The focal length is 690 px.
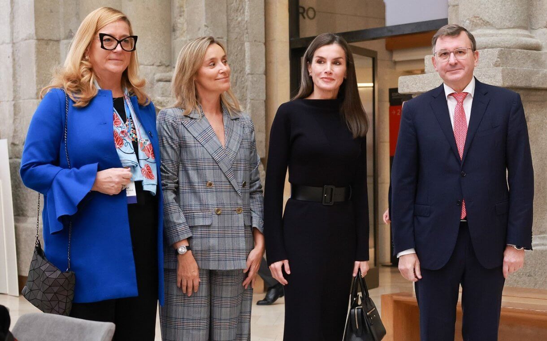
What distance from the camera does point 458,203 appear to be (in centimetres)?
279

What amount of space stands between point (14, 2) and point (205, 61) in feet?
14.7

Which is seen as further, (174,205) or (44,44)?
(44,44)

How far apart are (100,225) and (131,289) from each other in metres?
0.29

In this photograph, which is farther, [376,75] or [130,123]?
[376,75]

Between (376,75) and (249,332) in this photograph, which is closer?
(249,332)

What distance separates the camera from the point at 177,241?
9.77 feet

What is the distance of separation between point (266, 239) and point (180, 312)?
50 cm

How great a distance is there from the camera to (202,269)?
3.04 meters

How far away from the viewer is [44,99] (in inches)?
108

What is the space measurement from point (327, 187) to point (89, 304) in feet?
3.71

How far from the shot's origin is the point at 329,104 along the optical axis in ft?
10.3

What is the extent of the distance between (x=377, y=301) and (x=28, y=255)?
348 centimetres

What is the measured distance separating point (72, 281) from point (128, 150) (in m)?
0.57

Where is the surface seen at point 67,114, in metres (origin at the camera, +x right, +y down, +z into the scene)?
(-0.82, -0.22, 2.74)

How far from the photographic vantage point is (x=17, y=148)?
6.89 metres

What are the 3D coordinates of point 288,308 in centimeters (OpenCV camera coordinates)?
(7, 62, 309)

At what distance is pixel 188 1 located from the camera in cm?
680

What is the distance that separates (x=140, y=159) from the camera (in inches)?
113

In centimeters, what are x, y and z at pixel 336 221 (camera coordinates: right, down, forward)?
(28, 23, 306)

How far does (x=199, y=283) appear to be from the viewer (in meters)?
3.04
